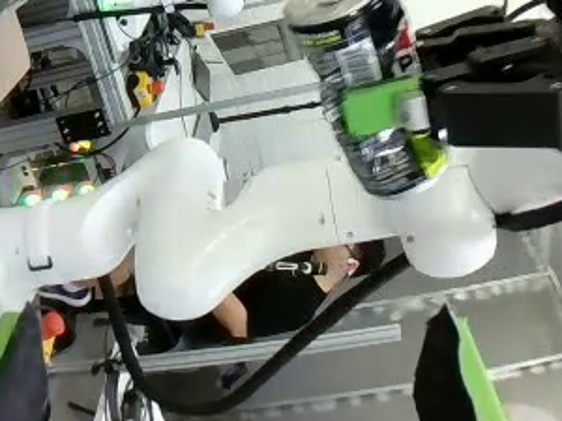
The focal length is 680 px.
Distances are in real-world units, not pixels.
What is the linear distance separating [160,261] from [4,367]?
674 millimetres

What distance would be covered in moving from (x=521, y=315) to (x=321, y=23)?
403.5 cm

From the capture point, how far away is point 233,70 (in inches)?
119.53

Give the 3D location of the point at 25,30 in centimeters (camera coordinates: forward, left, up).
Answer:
(176.2, 71.1, 50.2)

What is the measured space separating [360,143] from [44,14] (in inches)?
66.98

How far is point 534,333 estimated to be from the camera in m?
3.849

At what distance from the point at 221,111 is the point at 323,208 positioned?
232.8 cm

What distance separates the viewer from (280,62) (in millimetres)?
3000

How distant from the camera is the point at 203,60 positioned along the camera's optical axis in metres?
2.971

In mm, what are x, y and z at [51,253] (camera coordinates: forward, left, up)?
(816, 285, -57)

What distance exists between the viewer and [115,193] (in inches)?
33.06

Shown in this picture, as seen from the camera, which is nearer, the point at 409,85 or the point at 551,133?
the point at 551,133

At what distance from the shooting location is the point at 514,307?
405.7cm

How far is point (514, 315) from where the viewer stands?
4006mm

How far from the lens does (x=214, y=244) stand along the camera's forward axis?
0.776m

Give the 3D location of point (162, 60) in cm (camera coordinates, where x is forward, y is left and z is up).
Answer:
(215.0, 38.3, 48.7)

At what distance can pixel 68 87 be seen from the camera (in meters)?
1.992

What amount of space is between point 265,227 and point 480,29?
0.467m
